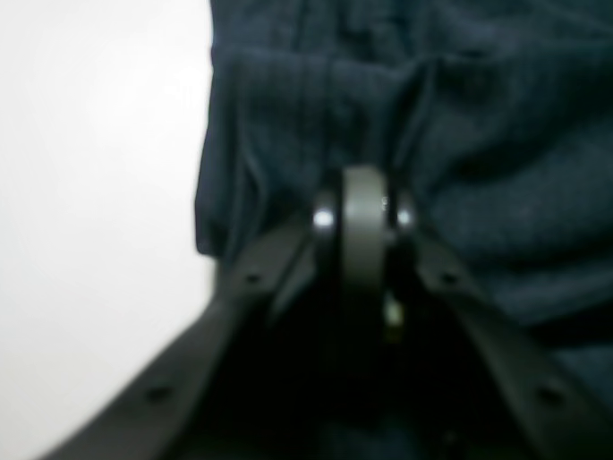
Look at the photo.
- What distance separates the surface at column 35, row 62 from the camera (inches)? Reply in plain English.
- The distance between the lens and the surface at column 35, row 62 is 6.3 inches.
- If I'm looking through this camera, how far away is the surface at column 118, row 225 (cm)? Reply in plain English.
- The surface at column 118, row 225 appears at a camera distance of 14.1 centimeters.
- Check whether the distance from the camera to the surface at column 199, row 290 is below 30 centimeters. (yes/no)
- Yes.
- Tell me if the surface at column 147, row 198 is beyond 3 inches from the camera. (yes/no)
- Yes.
